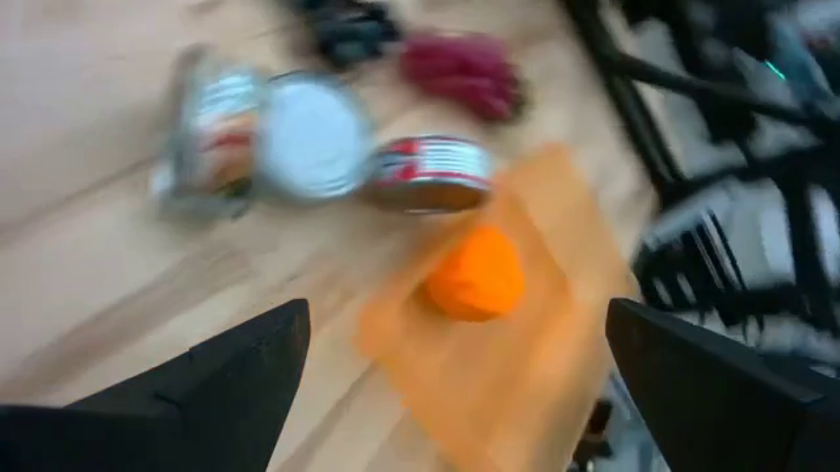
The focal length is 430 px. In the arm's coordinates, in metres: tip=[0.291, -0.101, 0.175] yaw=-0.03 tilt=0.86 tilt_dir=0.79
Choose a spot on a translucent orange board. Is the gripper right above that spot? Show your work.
Translucent orange board: at (526, 380)
Spot straight below the gripper: (244, 330)
Gap right in the picture ≈ 0.255 m
Gap up in the picture ≈ -0.041 m
Picture right, in the arm's axes = (cos(yaw), sin(yaw)) = (cos(-0.03), sin(-0.03)) = (1.000, -0.030)
Picture up, in the arm's axes = (-sin(yaw), cos(yaw)) = (0.030, 1.000)
Move = gap right · picture right + gap up · picture up = 0.255 · (1.000, -0.030) + (-0.041) · (0.030, 1.000) = (0.254, -0.049) m
Target = tip + move = (0.291, -0.101) + (0.254, -0.049) = (0.545, -0.150) m
Distance to move = √(0.254² + (-0.049)²) = 0.259 m
Lined up (within 0.02 m)? 0.259 ≥ 0.02, so no
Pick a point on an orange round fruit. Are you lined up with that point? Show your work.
Orange round fruit: at (475, 273)
Spot straight below the gripper: (244, 330)
Gap right in the picture ≈ 0.142 m
Gap up in the picture ≈ 0.042 m
Picture right, in the arm's axes = (cos(yaw), sin(yaw)) = (cos(-0.03), sin(-0.03)) = (1.000, -0.030)
Picture up, in the arm's axes = (-sin(yaw), cos(yaw)) = (0.030, 1.000)
Move = gap right · picture right + gap up · picture up = 0.142 · (1.000, -0.030) + 0.042 · (0.030, 1.000) = (0.143, 0.038) m
Target = tip + move = (0.291, -0.101) + (0.143, 0.038) = (0.434, -0.063) m
Distance to move = √(0.143² + 0.038²) = 0.148 m
Lined up (within 0.02 m)? 0.148 ≥ 0.02, so no
